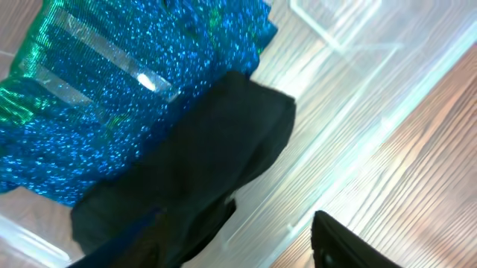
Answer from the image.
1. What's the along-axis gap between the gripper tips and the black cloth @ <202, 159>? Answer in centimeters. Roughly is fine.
8 cm.
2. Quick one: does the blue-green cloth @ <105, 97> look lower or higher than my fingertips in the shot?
Higher.
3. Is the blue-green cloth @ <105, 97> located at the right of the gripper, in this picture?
Nope.
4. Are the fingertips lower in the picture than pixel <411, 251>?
Nope.
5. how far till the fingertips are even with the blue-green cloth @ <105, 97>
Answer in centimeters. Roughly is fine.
11 cm.
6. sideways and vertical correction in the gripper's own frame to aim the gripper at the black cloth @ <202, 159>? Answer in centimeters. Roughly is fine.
Left: 3 cm and down: 2 cm.
